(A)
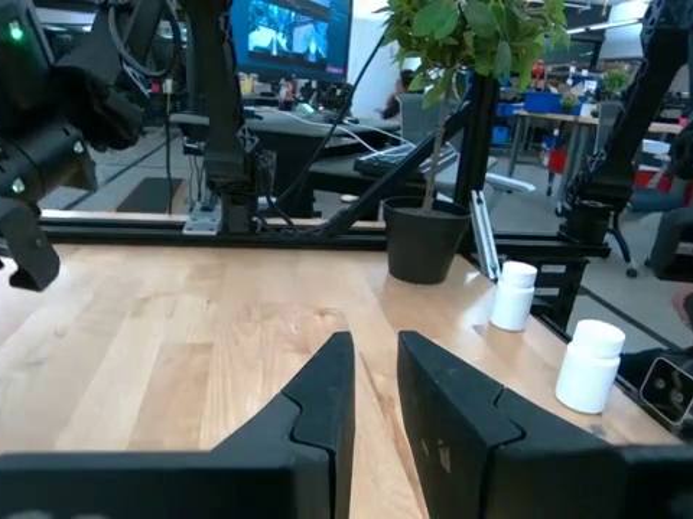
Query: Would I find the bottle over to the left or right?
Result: Right
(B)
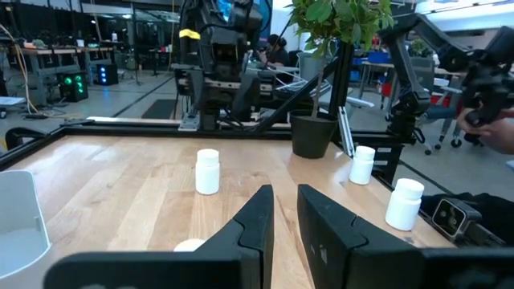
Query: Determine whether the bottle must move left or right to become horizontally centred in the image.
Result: Left
